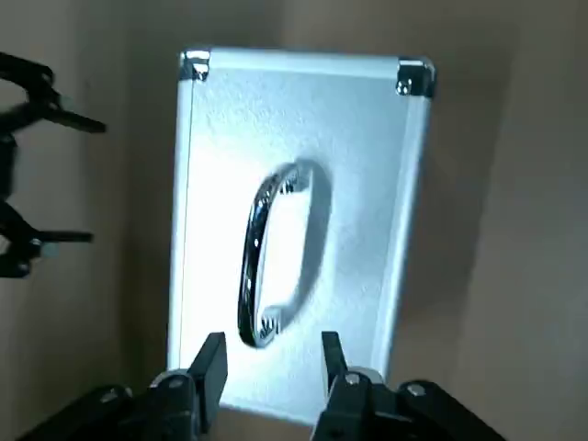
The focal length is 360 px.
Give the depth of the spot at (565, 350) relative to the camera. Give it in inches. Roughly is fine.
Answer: Estimated at 14 inches.
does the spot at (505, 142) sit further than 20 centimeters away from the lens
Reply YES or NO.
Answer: YES
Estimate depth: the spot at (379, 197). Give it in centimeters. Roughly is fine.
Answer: Close to 21 centimeters.
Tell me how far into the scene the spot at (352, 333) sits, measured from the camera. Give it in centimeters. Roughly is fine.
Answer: Approximately 23 centimeters.
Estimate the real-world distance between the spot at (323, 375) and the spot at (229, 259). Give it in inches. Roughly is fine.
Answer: It's about 5 inches.
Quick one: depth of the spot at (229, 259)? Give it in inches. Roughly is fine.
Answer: Maybe 9 inches.
